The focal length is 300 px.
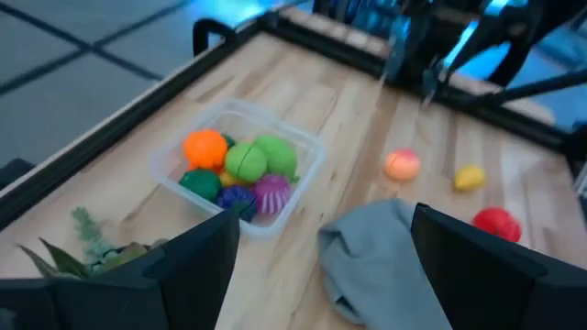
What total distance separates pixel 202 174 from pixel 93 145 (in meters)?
0.170

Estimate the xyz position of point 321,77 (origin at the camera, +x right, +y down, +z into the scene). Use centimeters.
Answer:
(5.3, -19.2, 63.0)

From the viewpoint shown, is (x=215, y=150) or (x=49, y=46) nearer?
(x=215, y=150)

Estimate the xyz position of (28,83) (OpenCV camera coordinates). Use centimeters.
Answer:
(-144.8, -45.6, 159.2)

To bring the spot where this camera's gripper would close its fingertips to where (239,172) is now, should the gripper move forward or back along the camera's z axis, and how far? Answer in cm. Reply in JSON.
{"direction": "forward", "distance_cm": 24.6}

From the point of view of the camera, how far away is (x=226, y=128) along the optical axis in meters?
0.481

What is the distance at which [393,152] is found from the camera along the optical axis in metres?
0.474

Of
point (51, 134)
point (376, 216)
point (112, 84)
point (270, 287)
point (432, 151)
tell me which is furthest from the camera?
point (112, 84)

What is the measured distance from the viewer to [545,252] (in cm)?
44.8

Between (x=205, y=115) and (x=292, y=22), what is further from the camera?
(x=292, y=22)

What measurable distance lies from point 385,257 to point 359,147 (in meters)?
0.228

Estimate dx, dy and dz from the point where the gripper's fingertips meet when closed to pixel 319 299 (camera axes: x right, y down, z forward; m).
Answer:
(0.017, 0.132, 0.230)

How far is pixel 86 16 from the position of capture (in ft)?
6.917

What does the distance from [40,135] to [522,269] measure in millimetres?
1858

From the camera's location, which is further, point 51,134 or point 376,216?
point 51,134

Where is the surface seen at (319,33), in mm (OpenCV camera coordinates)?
(56, -324, 712)

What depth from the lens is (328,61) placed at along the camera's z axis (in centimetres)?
67.7

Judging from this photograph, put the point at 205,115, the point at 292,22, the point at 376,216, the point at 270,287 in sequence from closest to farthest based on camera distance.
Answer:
the point at 270,287 → the point at 376,216 → the point at 205,115 → the point at 292,22

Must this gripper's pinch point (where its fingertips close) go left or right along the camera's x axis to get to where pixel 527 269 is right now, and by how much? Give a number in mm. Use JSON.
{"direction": "right", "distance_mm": 38}

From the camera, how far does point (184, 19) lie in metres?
2.347

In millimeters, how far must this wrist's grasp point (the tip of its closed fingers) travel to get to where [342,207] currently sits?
325

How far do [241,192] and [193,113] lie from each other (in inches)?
8.39

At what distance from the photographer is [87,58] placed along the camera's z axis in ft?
5.979

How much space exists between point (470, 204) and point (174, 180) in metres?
0.456

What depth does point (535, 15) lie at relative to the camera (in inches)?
13.84

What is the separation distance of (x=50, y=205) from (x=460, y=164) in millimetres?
623

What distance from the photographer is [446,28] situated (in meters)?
0.530
